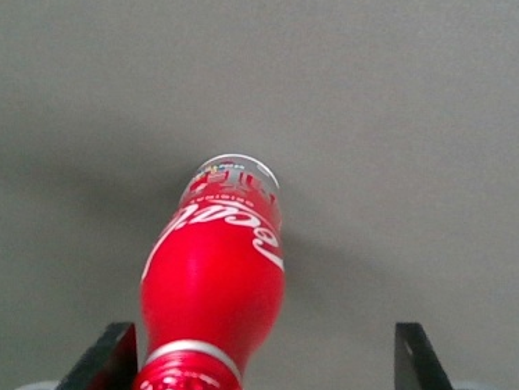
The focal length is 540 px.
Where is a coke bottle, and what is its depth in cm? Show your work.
Pixel: (213, 283)
Endpoints: (142, 300), (262, 339)
Size in pixels = sqrt((262 - 142)^2 + (339 - 300)^2) = 126 px
Real size ≈ 3.7 cm
Depth = focal length * real size / size in pixels = 540 * 3.7 / 126 = 15.9 cm
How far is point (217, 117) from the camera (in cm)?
28.0
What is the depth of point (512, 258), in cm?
30.9
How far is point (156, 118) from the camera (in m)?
0.279
